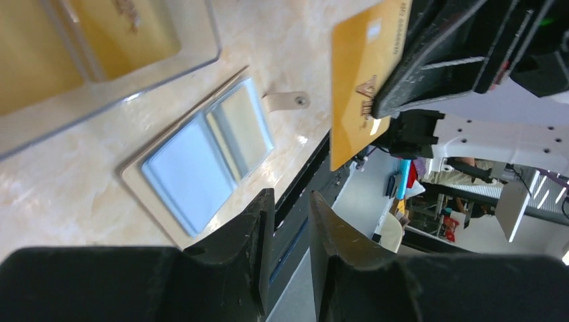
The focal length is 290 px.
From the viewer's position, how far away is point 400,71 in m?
0.16

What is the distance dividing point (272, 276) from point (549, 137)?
1.458 ft

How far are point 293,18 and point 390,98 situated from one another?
0.22 m

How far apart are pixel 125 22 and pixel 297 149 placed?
27.9 centimetres

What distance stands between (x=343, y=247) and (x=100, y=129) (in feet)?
0.60

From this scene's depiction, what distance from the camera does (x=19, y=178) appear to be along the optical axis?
0.520ft

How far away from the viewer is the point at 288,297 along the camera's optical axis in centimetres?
48.9

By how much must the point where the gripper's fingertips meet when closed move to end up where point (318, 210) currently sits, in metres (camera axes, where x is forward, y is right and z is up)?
(-0.037, 0.011, 0.000)

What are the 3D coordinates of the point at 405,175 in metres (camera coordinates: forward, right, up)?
(1.005, 0.404, -0.050)

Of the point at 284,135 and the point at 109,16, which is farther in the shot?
the point at 284,135

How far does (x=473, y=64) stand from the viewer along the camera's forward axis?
0.18 meters

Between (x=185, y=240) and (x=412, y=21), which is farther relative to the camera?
(x=185, y=240)

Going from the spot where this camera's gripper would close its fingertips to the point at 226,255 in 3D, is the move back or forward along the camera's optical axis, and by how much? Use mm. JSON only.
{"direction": "back", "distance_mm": 80}

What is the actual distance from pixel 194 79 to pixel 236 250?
0.654 ft

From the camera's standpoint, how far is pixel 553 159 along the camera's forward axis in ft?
1.31

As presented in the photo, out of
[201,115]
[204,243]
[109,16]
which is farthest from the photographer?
[201,115]

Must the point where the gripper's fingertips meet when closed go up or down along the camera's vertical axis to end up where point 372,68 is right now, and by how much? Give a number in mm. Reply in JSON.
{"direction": "up", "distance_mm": 65}

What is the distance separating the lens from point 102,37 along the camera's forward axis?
150mm

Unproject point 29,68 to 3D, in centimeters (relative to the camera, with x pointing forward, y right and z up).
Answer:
(14.3, -12.9, 4.6)

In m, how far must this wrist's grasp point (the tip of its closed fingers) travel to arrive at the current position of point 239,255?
0.08

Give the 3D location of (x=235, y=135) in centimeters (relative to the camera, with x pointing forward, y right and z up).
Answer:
(28.5, -5.3, 2.5)

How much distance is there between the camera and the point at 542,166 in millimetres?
412

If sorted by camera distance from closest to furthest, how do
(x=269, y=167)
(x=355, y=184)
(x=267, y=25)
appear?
(x=267, y=25) → (x=269, y=167) → (x=355, y=184)

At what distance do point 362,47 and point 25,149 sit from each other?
18.6cm

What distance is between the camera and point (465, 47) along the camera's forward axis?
17.7cm

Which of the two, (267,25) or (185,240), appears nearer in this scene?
(185,240)

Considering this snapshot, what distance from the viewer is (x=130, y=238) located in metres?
0.22
